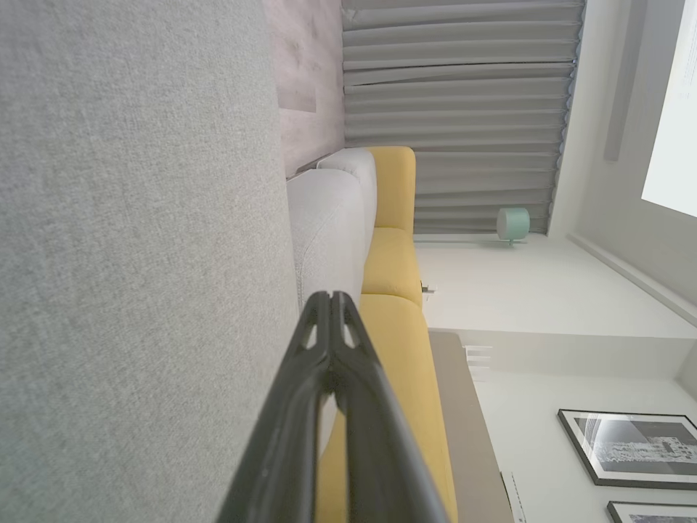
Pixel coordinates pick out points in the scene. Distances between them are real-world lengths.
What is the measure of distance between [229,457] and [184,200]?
18.0 centimetres

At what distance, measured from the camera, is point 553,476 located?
1488 mm

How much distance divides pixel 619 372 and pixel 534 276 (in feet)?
3.011

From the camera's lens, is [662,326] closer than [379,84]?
Yes

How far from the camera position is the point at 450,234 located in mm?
3932

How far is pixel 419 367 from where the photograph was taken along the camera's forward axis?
1.285 meters

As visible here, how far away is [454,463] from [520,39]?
3.560 metres

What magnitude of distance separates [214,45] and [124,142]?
12.4 centimetres

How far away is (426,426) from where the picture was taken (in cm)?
102.8

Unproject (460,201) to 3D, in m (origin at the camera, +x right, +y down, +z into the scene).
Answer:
(1.170, -0.627, 3.815)

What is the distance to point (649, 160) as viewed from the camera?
9.076 ft

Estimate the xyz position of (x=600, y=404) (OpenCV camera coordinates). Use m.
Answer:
(1.337, 0.761, 1.873)

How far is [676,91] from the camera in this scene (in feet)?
8.290

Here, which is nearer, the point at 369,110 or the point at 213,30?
the point at 213,30

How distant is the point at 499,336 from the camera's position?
2.073 metres

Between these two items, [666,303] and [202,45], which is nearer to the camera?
[202,45]

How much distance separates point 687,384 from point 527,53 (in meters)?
2.896

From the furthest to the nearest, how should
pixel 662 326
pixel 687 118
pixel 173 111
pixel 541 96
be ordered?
1. pixel 541 96
2. pixel 687 118
3. pixel 662 326
4. pixel 173 111

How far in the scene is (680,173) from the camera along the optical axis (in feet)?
8.165

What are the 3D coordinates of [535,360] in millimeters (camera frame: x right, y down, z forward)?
(1096, 584, 2099)

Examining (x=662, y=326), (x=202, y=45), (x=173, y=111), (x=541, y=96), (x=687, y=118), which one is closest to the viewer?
(x=173, y=111)

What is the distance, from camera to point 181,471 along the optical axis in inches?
7.34

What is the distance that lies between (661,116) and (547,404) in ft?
7.591
